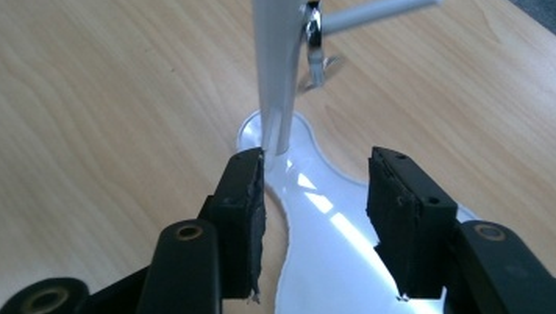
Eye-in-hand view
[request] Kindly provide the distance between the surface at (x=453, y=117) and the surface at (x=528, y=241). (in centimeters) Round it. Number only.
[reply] 11
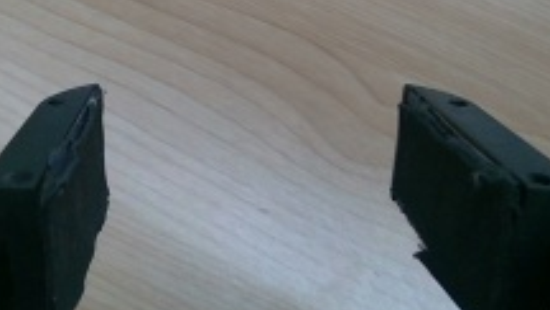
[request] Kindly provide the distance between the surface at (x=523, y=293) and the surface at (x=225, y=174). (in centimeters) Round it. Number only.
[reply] 11
